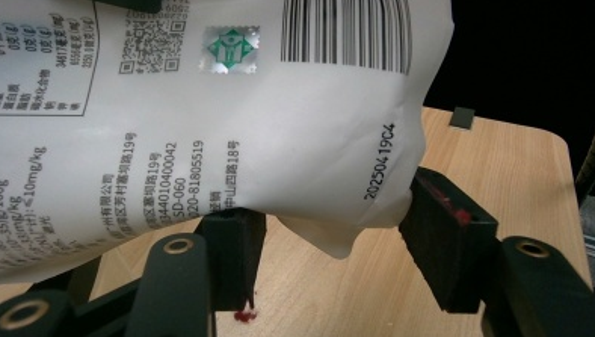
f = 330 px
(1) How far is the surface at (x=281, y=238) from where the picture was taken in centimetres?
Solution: About 22.0 cm
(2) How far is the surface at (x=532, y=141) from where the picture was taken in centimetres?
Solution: About 30.6 cm
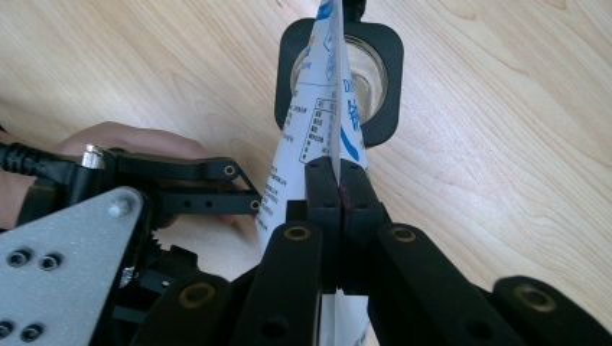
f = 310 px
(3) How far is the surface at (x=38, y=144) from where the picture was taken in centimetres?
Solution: About 26.8 cm
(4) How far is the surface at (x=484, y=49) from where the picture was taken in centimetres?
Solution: About 26.6 cm
